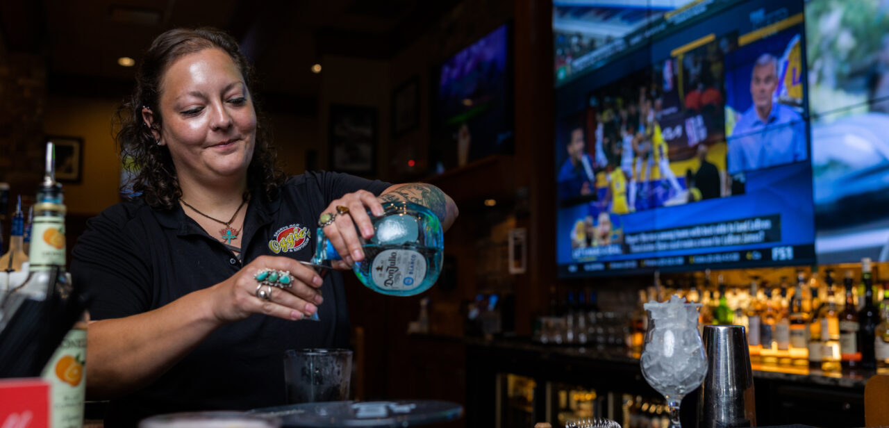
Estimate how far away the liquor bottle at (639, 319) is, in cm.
348.8
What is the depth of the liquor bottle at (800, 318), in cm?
270.9
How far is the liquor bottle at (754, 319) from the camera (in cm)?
285.4
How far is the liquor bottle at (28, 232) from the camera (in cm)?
121.8
